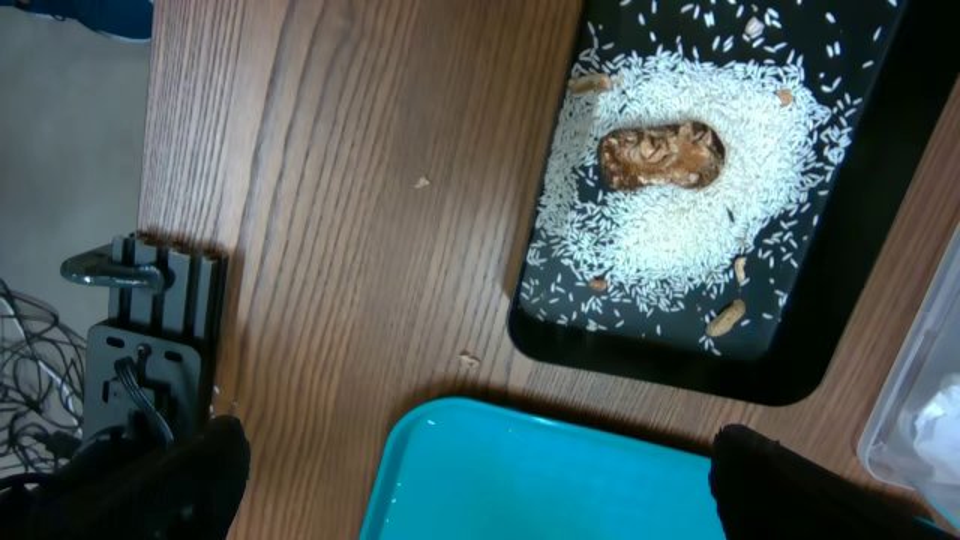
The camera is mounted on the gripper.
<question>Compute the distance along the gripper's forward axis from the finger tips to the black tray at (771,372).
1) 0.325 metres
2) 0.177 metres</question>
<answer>2) 0.177 metres</answer>
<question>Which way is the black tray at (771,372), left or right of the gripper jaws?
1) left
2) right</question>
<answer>2) right</answer>
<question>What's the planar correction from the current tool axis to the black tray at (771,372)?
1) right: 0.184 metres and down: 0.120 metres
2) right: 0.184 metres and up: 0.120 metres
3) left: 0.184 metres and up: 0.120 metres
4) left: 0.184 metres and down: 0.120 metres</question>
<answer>1) right: 0.184 metres and down: 0.120 metres</answer>
